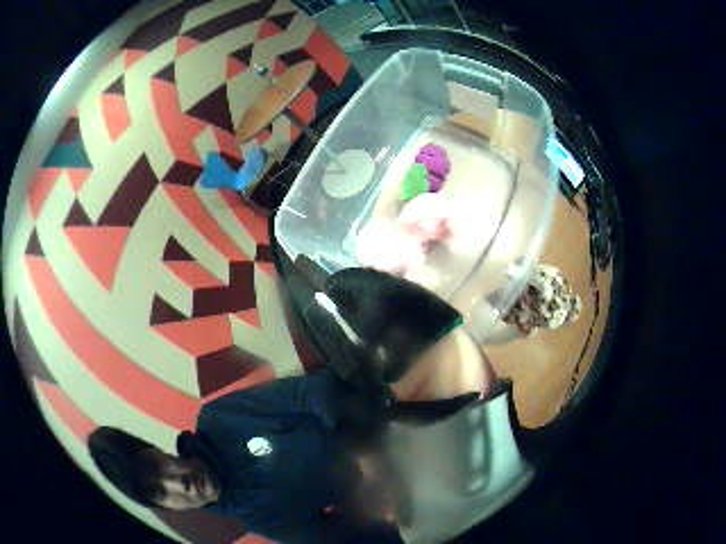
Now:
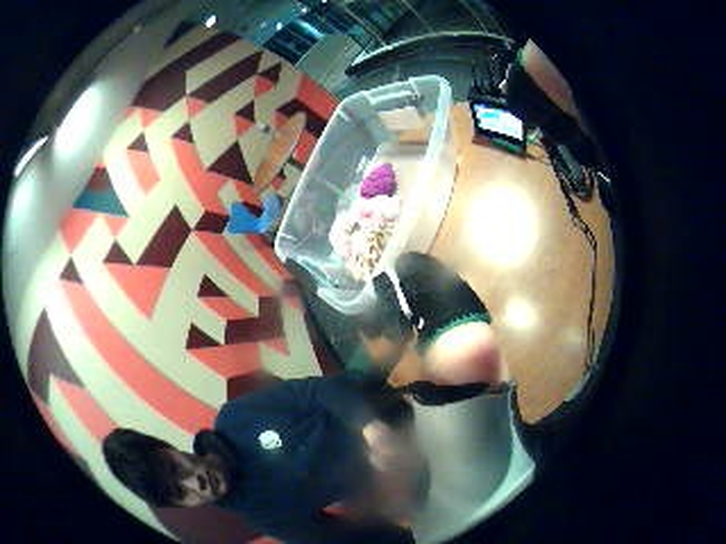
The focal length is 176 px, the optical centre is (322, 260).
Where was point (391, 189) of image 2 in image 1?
[442, 179]
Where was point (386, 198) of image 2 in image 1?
[434, 188]
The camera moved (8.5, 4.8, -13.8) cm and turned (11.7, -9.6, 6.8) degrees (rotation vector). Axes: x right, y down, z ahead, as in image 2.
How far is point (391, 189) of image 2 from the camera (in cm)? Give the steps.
In image 1: (442, 179)
Lens distortion: too large to triangulate
Estimated depth ≈ 39.7 cm
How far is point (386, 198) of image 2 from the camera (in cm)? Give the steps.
In image 1: (434, 188)
Lens distortion: too large to triangulate
Estimated depth ≈ 38.5 cm
